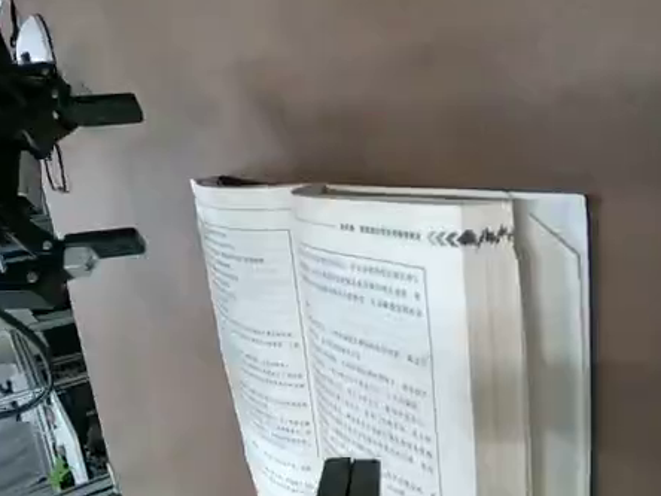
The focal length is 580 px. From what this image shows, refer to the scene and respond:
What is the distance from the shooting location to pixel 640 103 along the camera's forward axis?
0.16 metres

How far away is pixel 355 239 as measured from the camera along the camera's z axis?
241mm

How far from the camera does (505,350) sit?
0.20 meters

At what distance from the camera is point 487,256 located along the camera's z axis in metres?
0.19

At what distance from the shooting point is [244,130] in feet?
1.29

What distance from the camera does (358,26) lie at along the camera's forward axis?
10.66 inches

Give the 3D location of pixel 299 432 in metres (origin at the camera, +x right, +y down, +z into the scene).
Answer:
(-0.018, 0.113, 0.350)

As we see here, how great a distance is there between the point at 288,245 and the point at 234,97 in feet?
0.44

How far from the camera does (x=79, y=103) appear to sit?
1.421 ft

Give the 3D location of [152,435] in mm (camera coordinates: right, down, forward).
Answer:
(-272, 290, 900)

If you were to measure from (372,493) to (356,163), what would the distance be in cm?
19.2

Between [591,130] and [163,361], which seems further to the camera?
[163,361]

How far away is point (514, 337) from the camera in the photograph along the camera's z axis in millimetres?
196

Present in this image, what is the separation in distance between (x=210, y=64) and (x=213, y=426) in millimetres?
367

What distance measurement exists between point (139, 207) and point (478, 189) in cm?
51.7

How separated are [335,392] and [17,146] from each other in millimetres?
279

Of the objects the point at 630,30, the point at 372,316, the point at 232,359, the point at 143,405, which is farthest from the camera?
the point at 143,405

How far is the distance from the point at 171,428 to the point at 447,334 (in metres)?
0.65

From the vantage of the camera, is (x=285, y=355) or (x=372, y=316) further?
(x=285, y=355)

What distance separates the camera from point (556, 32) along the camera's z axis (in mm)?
184

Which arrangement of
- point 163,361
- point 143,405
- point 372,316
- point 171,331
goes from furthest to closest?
1. point 143,405
2. point 163,361
3. point 171,331
4. point 372,316

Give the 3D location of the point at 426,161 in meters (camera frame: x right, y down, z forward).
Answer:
(0.042, -0.037, 0.248)

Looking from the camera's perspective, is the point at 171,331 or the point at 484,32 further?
the point at 171,331
